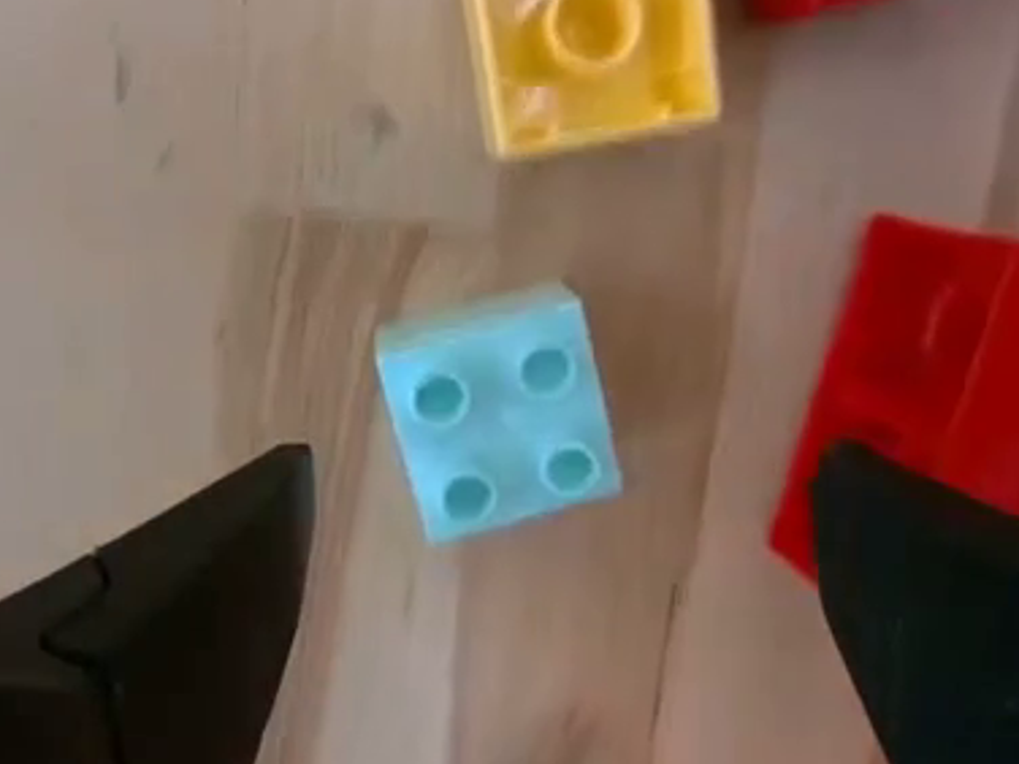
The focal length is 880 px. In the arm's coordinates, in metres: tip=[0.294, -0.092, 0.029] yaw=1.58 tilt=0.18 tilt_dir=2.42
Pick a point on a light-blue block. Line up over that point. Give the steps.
Light-blue block: at (500, 413)
Where the gripper would land: (529, 420)
Error right in the picture ~ -0.004 m
Error up in the picture ~ 0.001 m
Picture right, in the arm's axes = (cos(yaw), sin(yaw)) = (cos(1.58), sin(1.58)) = (-0.009, 1.000)
Picture up, in the arm's axes = (-sin(yaw), cos(yaw)) = (-1.000, -0.009)
Move = error right * picture right + error up * picture up = -0.004 * (-0.009, 1.000) + 0.001 * (-1.000, -0.009) = (-0.001, -0.004) m
New position = tip + move = (0.294, -0.092) + (-0.001, -0.004) = (0.293, -0.096) m
Length of the move = sqrt((-0.001)**2 + (-0.004)**2) = 0.004 m
Lined up before the move (within 0.02 m)? 0.004 < 0.02, so yes
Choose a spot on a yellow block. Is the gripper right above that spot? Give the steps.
Yellow block: at (592, 14)
Where the gripper would land: (529, 420)
Error right in the picture ~ 0.009 m
Error up in the picture ~ 0.057 m
Picture right, in the arm's axes = (cos(yaw), sin(yaw)) = (cos(1.58), sin(1.58)) = (-0.009, 1.000)
Picture up, in the arm's axes = (-sin(yaw), cos(yaw)) = (-1.000, -0.009)
Move = error right * picture right + error up * picture up = 0.009 * (-0.009, 1.000) + 0.057 * (-1.000, -0.009) = (-0.057, 0.008) m
New position = tip + move = (0.294, -0.092) + (-0.057, 0.008) = (0.237, -0.084) m
Length of the move = sqrt((-0.057)**2 + 0.008**2) = 0.058 m
Lined up (within 0.02 m)? 0.058 >= 0.02, so no
